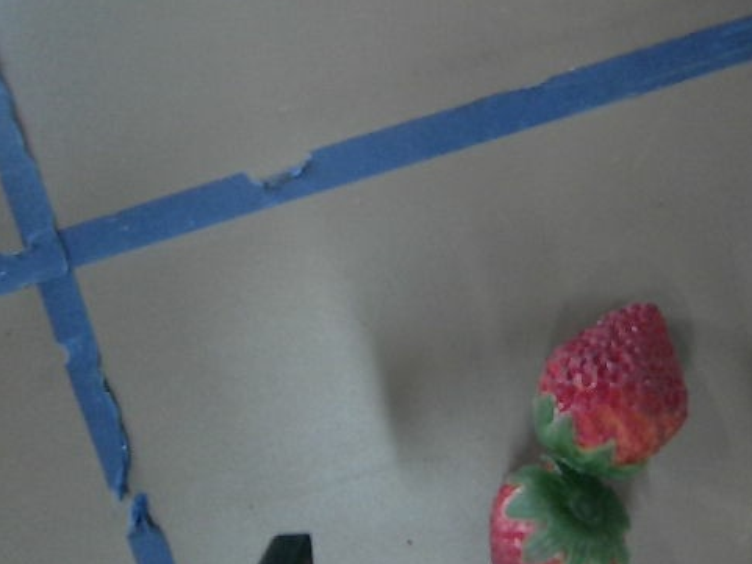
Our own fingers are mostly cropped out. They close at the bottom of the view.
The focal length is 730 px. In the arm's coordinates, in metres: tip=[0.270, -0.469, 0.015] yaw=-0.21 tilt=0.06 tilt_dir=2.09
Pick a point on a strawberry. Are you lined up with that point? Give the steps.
Strawberry: pixel (613, 392)
Where the gripper would land: (529, 546)
Offset right in the image: about 0.018 m
Offset up in the image: about 0.036 m
Image right, in the arm's axes = (cos(yaw), sin(yaw)) = (cos(-0.21), sin(-0.21)) = (0.978, -0.208)
Image up, in the arm's axes = (-sin(yaw), cos(yaw)) = (0.208, 0.978)
Move = offset right * image right + offset up * image up = 0.018 * (0.978, -0.208) + 0.036 * (0.208, 0.978) = (0.025, 0.031) m
Goal = tip + move = (0.270, -0.469) + (0.025, 0.031) = (0.295, -0.438) m
Length of the move = sqrt(0.025^2 + 0.031^2) = 0.040 m
Lined up (within 0.02 m)? 0.040 >= 0.02, so no
